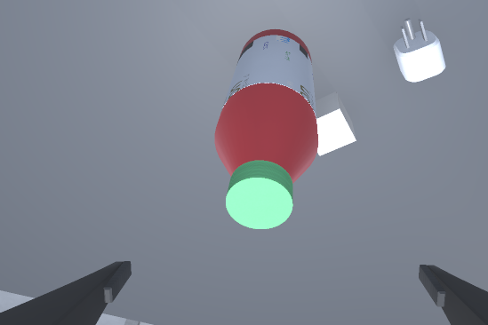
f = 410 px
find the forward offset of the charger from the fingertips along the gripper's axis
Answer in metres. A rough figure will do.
0.17
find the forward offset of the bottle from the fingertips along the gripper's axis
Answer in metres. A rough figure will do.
0.08
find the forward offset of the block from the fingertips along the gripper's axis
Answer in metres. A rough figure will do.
0.19
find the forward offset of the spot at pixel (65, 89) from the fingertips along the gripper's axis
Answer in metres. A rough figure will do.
0.23
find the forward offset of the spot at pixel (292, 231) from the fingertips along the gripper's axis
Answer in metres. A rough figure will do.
0.27
